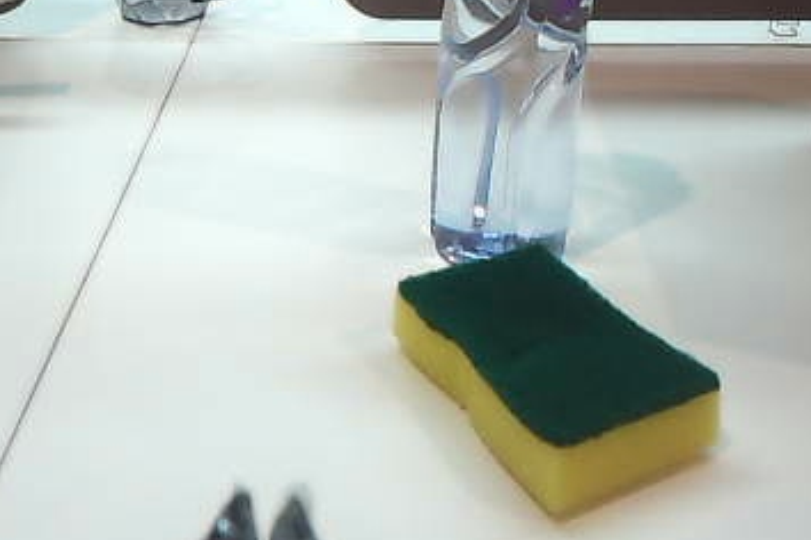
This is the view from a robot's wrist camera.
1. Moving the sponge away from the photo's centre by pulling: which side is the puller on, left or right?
Right.
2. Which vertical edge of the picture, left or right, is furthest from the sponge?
Left.
